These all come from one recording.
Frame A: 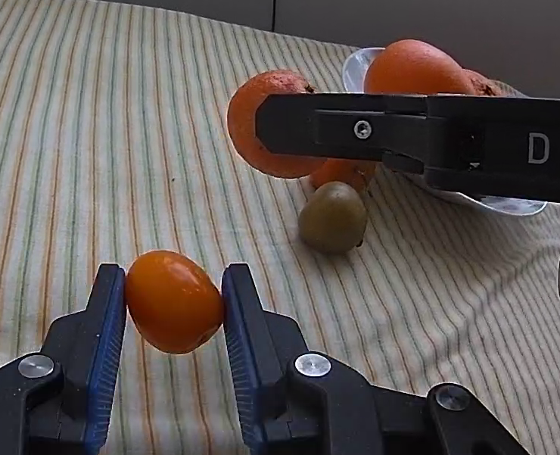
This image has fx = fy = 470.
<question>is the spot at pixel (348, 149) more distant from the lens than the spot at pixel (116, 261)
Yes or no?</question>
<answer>no</answer>
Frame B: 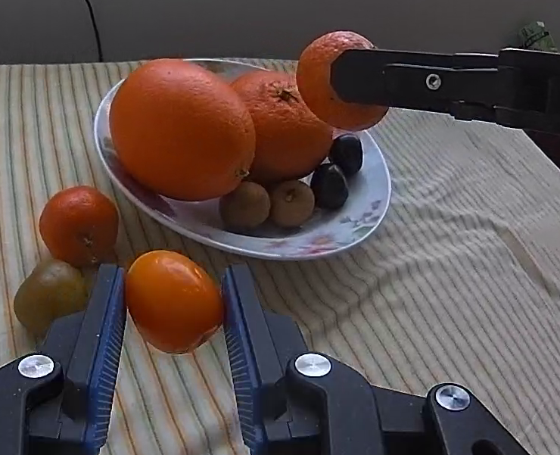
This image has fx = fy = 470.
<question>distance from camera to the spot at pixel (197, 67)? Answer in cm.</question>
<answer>21.1 centimetres</answer>
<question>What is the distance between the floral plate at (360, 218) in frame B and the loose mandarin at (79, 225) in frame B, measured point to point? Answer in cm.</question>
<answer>14.8 centimetres</answer>
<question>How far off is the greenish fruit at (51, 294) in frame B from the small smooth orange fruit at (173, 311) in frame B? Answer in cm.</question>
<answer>8.6 centimetres</answer>
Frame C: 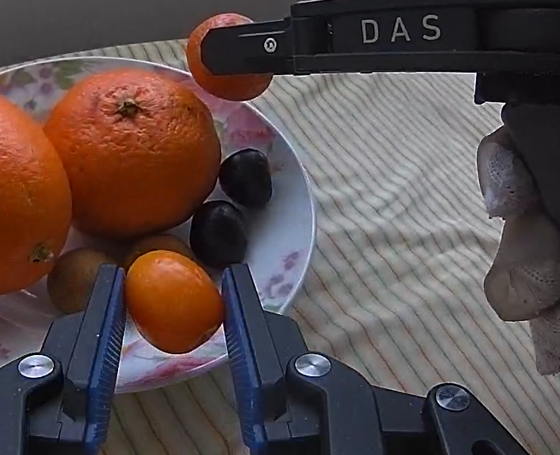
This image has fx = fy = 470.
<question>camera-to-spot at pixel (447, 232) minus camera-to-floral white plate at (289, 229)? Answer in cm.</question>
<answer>6.5 centimetres</answer>
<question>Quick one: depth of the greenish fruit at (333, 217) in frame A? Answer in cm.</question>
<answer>21.7 centimetres</answer>
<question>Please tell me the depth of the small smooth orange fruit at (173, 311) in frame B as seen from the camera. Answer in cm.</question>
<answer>10.9 centimetres</answer>
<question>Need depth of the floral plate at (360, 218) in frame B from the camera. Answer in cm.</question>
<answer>25.7 centimetres</answer>
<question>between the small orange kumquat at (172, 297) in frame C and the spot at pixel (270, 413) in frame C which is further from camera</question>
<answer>the small orange kumquat at (172, 297) in frame C</answer>
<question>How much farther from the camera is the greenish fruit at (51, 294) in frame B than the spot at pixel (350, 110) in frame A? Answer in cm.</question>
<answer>4.2 centimetres</answer>
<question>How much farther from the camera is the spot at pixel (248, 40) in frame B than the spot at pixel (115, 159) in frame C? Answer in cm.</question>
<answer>40.2 centimetres</answer>
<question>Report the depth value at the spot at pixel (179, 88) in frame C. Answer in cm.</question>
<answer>17.1 centimetres</answer>
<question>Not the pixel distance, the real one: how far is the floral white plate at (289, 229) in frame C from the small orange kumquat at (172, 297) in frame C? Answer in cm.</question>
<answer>8.2 centimetres</answer>
